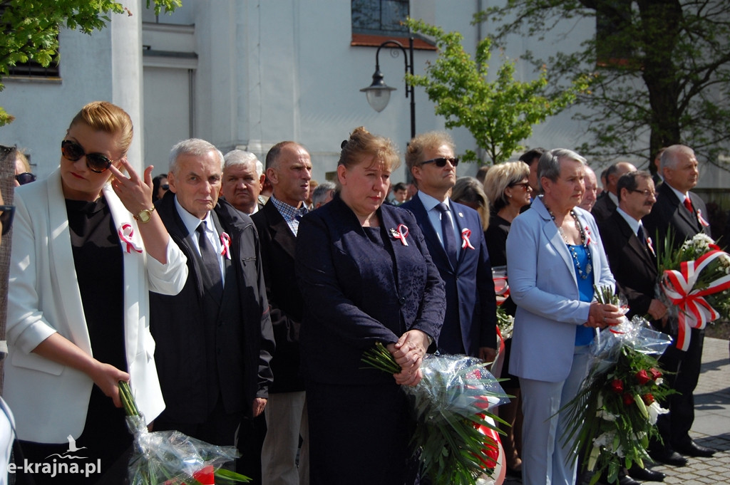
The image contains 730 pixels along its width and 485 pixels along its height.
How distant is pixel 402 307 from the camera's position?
3750 millimetres

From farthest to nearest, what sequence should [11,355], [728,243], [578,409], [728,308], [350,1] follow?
[350,1] > [728,243] > [728,308] > [578,409] > [11,355]

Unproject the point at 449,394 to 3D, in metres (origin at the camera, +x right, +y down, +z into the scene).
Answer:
(0.42, 0.76, 3.65)

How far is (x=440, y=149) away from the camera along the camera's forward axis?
4832 mm

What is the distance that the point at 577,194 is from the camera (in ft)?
16.0

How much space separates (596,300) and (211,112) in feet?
59.4

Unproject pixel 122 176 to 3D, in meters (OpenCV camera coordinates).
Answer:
(-1.01, -0.27, 3.05)

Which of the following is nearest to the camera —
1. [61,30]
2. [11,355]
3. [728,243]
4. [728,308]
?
[11,355]

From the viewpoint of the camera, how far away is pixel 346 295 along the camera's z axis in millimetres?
3693

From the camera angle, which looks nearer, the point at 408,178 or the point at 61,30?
the point at 61,30

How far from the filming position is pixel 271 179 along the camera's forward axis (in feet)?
16.5

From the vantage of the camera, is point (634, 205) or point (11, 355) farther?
point (634, 205)

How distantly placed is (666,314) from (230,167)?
11.4 ft

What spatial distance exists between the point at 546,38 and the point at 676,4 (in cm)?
456

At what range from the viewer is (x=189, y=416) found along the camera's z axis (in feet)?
11.9

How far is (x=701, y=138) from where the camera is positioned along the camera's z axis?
65.4ft

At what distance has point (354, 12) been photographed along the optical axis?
22234 mm

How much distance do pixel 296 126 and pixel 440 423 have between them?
1779cm

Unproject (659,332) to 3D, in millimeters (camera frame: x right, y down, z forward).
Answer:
(1926, 593, 4805)

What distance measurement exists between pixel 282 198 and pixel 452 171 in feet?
3.75

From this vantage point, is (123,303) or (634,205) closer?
(123,303)

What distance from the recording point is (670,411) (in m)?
6.30

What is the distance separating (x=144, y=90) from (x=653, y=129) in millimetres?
13772
